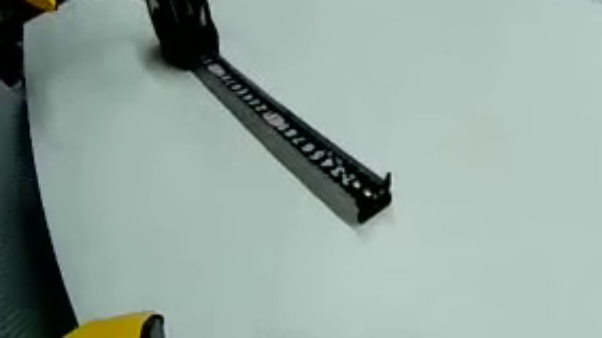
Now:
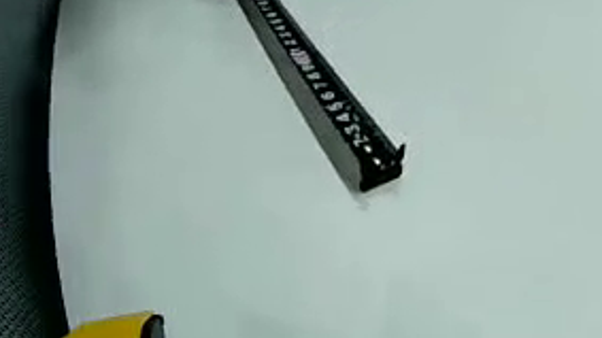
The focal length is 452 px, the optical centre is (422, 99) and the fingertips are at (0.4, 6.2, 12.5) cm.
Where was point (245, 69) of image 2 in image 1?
[221, 138]
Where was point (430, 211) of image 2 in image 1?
[423, 234]
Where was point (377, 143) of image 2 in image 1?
[364, 178]
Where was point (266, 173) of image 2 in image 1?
[259, 225]
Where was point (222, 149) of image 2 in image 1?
[220, 212]
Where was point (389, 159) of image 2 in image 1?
[378, 189]
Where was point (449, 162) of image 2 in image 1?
[431, 187]
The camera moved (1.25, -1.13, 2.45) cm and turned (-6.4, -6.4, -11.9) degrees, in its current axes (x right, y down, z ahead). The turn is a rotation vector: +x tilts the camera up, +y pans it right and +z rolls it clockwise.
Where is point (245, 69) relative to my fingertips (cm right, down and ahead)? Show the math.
Same point in image 1: (221, 138)
Lens distortion: too large to triangulate
Depth: about 27.5 cm
Right of the camera: about -11.4 cm
Down from the camera: about -2.0 cm
From the fingertips = (right, down, depth) - fingertips = (-11.4, -2.0, 27.5) - (0.4, 6.2, 12.5) = (-11.8, -8.2, 15.0) cm
Would closing now pinch that exact spot? no
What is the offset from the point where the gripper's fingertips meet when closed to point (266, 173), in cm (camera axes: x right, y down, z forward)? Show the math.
Same point in image 1: (259, 225)
Lens distortion: too large to triangulate
Depth: about 22.0 cm
Right of the camera: about -8.0 cm
Down from the camera: about 3.8 cm
From the fingertips = (right, down, depth) - fingertips = (-8.0, 3.8, 22.0) - (0.4, 6.2, 12.5) = (-8.4, -2.4, 9.5) cm
Would closing now pinch that exact spot? no
